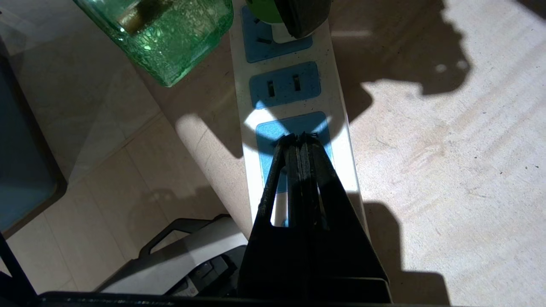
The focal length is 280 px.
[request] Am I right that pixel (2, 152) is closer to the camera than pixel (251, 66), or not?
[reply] no
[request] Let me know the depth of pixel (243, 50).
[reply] 143 mm
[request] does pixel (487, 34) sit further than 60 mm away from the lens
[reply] yes
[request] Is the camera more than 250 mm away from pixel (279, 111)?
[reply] no
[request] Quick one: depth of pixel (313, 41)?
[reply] 135 mm
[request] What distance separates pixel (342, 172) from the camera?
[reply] 123 mm
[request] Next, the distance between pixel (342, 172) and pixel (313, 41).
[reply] 66 mm
